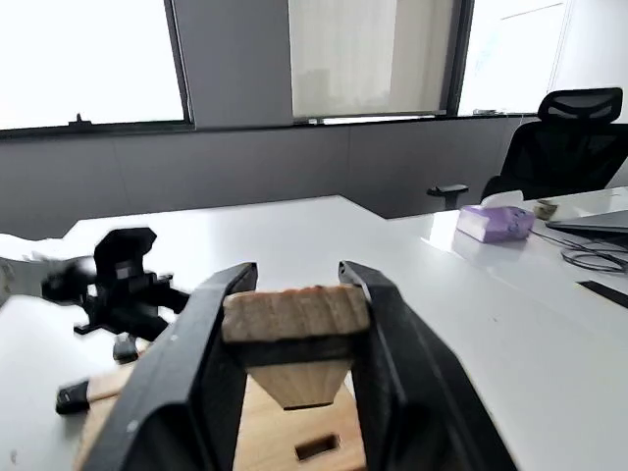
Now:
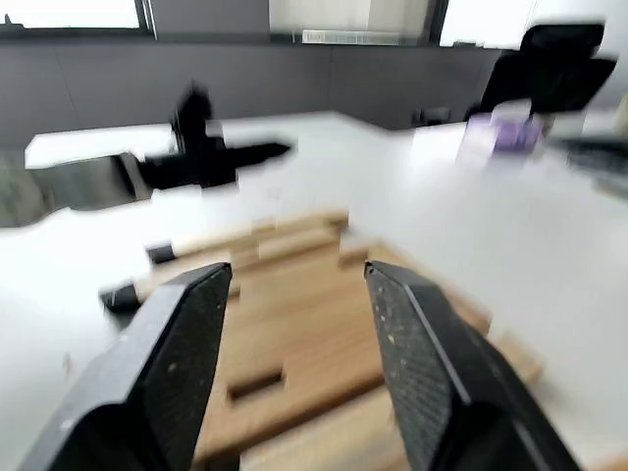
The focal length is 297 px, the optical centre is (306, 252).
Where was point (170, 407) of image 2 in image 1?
on the gripper
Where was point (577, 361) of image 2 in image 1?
out of view
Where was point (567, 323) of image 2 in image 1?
out of view
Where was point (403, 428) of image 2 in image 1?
on the gripper
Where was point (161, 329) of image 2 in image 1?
on the gripper
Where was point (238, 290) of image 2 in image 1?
hidden
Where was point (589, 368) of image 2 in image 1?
out of view
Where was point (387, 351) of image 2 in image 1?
on the gripper
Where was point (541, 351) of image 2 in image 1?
out of view
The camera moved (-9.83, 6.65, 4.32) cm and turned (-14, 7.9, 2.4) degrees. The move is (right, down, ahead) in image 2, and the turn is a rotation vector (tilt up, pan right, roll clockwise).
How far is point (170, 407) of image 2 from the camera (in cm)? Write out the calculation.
In image 1: it moves with the camera, so can't triangulate
Depth by eye ≈ 6.0 cm
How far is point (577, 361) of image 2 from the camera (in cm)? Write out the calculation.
In image 1: out of view, so can't triangulate
Depth by eye ≈ 21.5 cm
